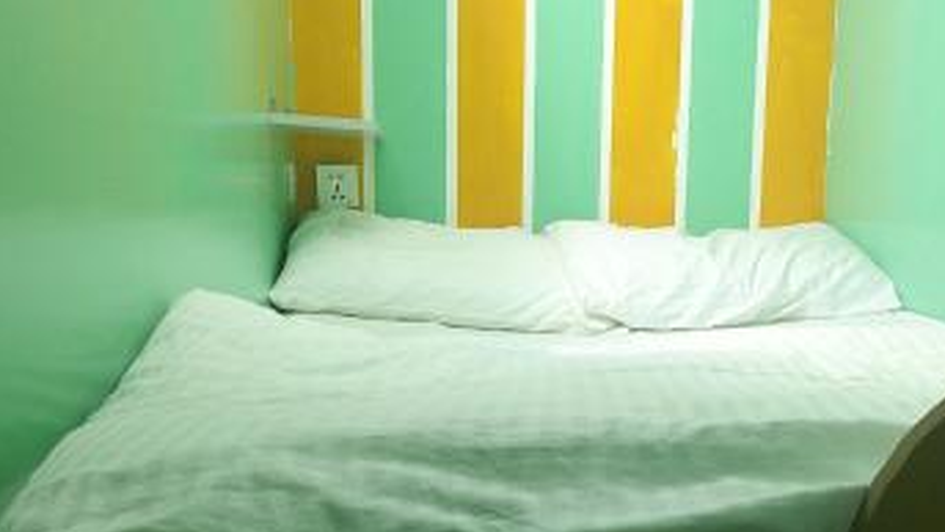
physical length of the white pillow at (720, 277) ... 62 cm.
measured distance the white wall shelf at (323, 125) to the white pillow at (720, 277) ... 84 cm.
